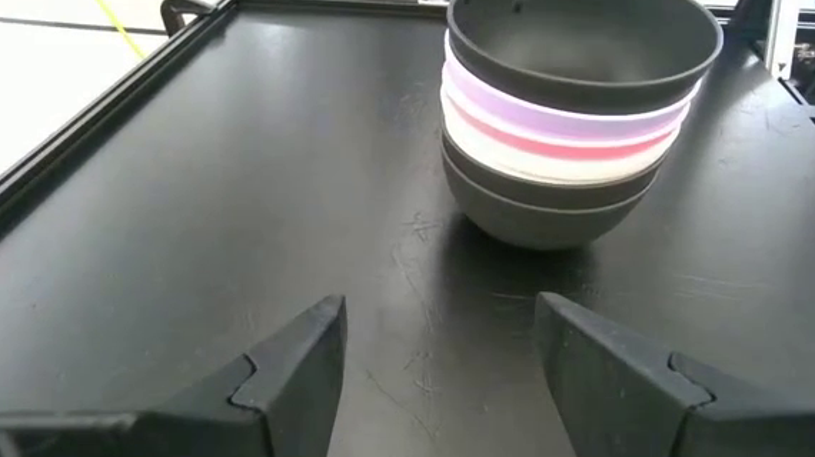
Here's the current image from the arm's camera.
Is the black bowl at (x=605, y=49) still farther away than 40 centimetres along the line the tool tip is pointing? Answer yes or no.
no
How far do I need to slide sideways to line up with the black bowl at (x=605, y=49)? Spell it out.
thirteen centimetres right
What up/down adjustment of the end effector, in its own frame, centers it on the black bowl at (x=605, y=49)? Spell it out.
seven centimetres up
